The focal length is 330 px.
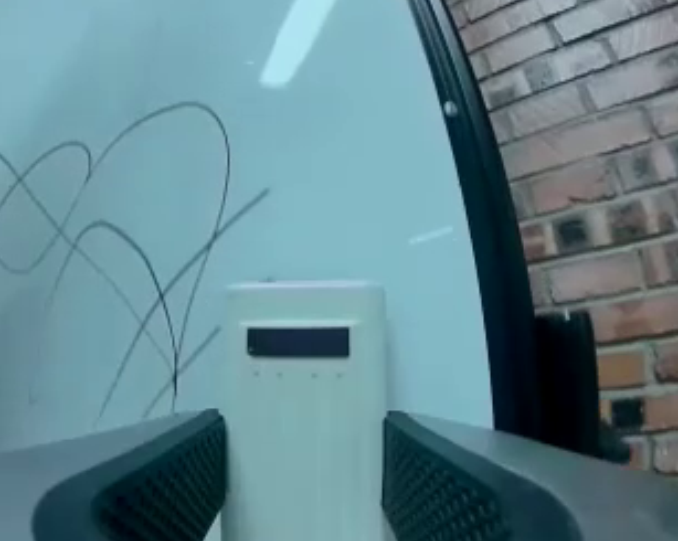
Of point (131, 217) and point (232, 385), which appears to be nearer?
point (232, 385)

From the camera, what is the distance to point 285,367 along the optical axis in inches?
3.77

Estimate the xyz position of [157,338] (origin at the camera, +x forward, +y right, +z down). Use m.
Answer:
(0.137, -0.081, 0.032)

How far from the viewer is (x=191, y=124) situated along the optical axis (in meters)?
0.15

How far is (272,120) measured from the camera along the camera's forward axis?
0.482 feet

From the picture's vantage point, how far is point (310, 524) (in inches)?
3.39

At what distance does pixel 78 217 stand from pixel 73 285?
0.127 feet

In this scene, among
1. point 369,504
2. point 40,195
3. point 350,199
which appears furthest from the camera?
point 40,195

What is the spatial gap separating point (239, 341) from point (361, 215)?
71 mm

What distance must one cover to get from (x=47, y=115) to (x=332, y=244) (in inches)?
8.60

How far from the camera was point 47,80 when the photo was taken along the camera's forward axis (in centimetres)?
17.1

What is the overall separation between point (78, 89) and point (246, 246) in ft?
0.57

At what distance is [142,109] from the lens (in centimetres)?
15.8

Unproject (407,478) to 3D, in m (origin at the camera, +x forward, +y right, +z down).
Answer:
(0.079, 0.018, 0.054)

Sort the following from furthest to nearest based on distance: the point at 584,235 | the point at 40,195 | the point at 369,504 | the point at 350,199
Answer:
1. the point at 584,235
2. the point at 40,195
3. the point at 350,199
4. the point at 369,504

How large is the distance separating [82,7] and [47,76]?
0.237 feet

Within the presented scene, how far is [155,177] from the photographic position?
15.0 centimetres

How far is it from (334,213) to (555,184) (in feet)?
1.44

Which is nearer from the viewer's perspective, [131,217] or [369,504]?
[369,504]

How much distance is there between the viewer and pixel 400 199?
0.441 feet

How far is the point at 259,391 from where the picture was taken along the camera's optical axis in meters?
0.10

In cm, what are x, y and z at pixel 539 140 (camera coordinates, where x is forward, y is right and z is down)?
(44.3, 30.2, -19.0)

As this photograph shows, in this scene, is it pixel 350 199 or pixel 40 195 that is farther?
pixel 40 195
